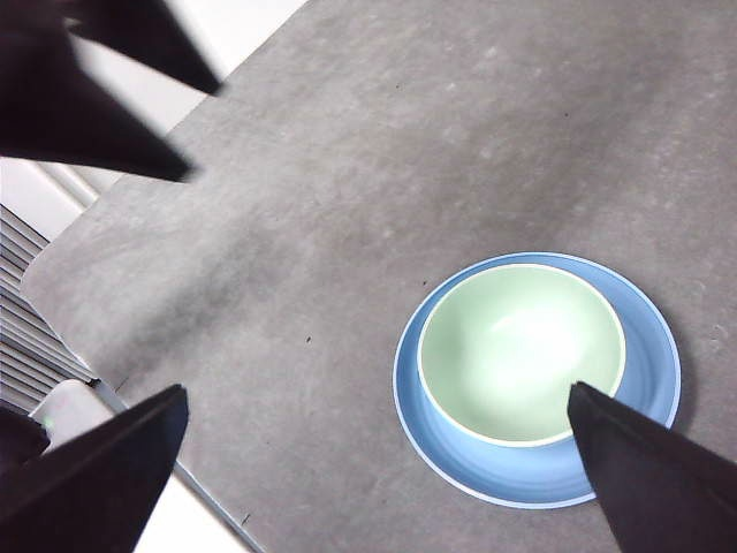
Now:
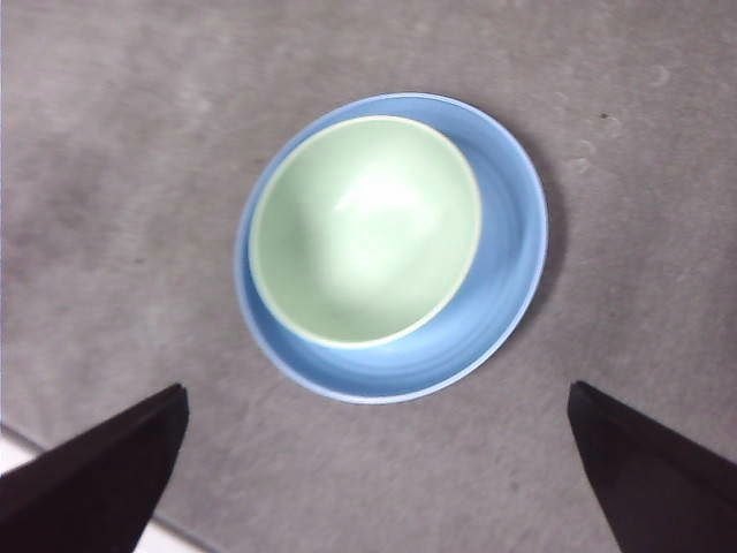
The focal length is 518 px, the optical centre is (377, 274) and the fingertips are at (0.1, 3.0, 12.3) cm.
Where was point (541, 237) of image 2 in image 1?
[674, 397]
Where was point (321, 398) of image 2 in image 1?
[445, 491]
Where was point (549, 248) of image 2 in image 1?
[680, 408]
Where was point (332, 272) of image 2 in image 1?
[471, 383]
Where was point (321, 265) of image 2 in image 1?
[465, 374]
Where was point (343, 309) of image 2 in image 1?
[478, 415]
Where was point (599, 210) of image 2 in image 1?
[728, 387]
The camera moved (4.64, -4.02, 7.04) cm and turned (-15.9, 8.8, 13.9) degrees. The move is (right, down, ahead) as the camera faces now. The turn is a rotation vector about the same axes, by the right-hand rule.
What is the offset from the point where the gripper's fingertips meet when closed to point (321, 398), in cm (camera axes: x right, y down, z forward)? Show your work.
Same point in image 1: (445, 491)
Lens distortion: small
Corrected for the turn = (445, 491) rotated by (15.9, -8.8, -13.9) degrees = (393, 324)
Disparity in y = 324 - 398 = -74 px
Pixels from centre = 324 - 274 = 50 px
Depth = (focal length * move down - pixels from centre * move ahead) / disparity = (518 * (-4.02) - 50 * 7.04) / (-74) = (-2082.36 - 352) / (-74) = -2434.36 / (-74) = 32.9 cm
Right of the camera = (x - centre x) * depth / focal length = (321 - 377) * 32.9 / 518 = -3.6 cm
Down from the camera = (y - centre y) * depth / focal length = (398 - 274) * 32.9 / 518 = 7.9 cm
From the fingertips = (right, down, depth) - fingertips = (-3.6, 7.9, 32.9) - (0.1, 3.0, 12.3) = (-3.7, 4.9, 20.6) cm
Between the fingers? no
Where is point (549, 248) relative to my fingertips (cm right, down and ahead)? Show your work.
Same point in image 1: (680, 408)
Lens distortion: small
Corrected for the turn = (680, 408) rotated by (15.9, -8.8, -13.9) degrees = (583, 198)
Disparity in y = 198 - 248 = -50 px
Pixels from centre = 198 - 274 = -76 px
Depth = (focal length * move down - pixels from centre * move ahead) / disparity = (518 * (-4.02) - (-76) * 7.04) / (-50) = (-2082.36 - (-535.04)) / (-50) = -1547.32 / (-50) = 30.9 cm
Right of the camera = (x - centre x) * depth / focal length = (549 - 377) * 30.9 / 518 = 10.3 cm
Down from the camera = (y - centre y) * depth / focal length = (248 - 274) * 30.9 / 518 = -1.6 cm
From the fingertips = (right, down, depth) - fingertips = (10.3, -1.6, 30.9) - (0.1, 3.0, 12.3) = (10.2, -4.6, 18.6) cm
Between the fingers? no
